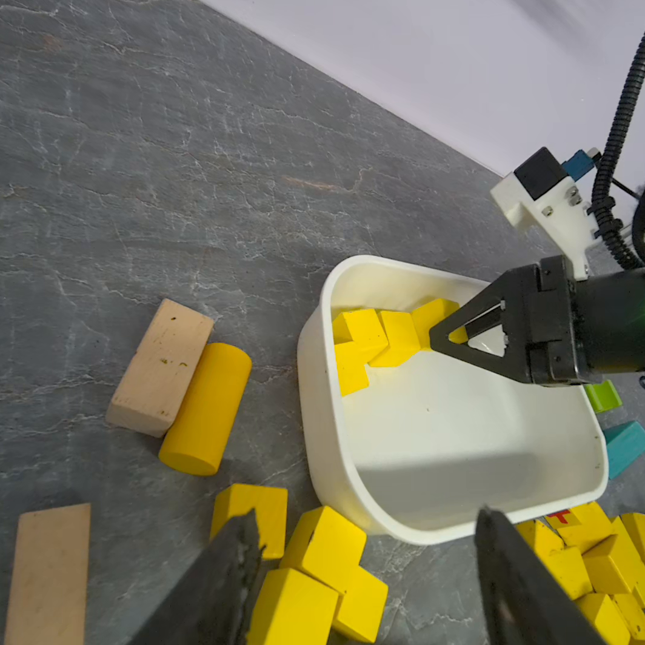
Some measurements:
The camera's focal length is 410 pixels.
<question>How far do the arm's fingertips sit from the yellow cylinder?
A: 0.307 m
B: 0.133 m
C: 0.467 m
D: 0.202 m</question>
<answer>B: 0.133 m</answer>
<question>Find the left/right offset of the smooth white plastic tub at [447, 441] relative to the tips of the gripper.
A: left by 0.071 m
B: right by 0.071 m</question>
<answer>B: right by 0.071 m</answer>
